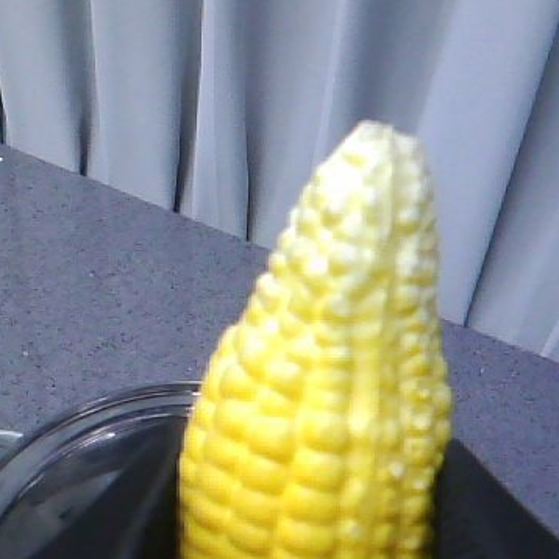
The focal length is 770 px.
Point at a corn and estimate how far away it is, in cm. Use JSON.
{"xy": [316, 439], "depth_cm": 8.7}
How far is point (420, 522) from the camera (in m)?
0.095
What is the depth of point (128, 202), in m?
0.885
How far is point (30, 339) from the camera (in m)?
0.688
